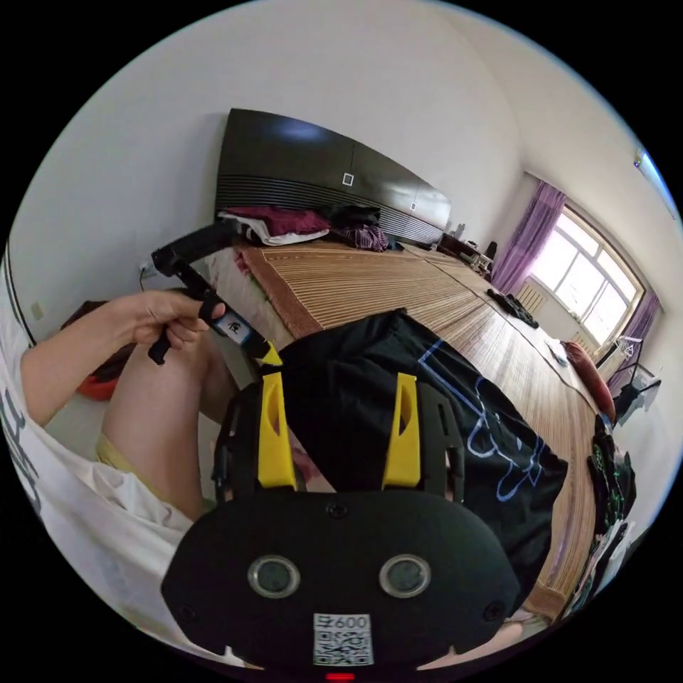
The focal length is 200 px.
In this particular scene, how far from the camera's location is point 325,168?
3.233ft

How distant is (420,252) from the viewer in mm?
1534

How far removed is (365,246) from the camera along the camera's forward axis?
100.0cm

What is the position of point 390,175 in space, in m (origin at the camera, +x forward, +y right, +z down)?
(1.256, 0.435, -1.432)

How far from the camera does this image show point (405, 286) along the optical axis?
800 mm

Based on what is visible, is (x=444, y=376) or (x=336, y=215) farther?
(x=336, y=215)

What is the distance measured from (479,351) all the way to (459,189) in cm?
264.2

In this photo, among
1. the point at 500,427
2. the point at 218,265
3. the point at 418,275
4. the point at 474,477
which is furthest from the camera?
the point at 418,275

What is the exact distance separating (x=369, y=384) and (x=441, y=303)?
2.146 feet

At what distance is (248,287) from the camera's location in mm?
520

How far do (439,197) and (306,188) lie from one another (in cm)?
167.7

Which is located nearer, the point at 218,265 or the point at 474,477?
the point at 474,477

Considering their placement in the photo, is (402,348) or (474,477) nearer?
(474,477)

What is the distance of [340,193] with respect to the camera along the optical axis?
1174mm

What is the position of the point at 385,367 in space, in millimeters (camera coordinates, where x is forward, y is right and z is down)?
(383, 93, 36)

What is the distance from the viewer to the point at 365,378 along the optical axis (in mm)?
340

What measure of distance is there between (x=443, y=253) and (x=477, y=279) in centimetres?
90.5

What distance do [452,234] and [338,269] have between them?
9.085 ft

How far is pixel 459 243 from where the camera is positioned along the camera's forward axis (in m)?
2.27

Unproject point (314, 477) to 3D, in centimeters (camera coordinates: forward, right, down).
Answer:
(32.7, -4.4, 23.9)

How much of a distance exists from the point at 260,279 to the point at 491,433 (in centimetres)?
68.3

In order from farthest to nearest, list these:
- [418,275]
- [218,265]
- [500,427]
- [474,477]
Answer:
[418,275] → [218,265] → [500,427] → [474,477]

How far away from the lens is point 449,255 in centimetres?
223.0
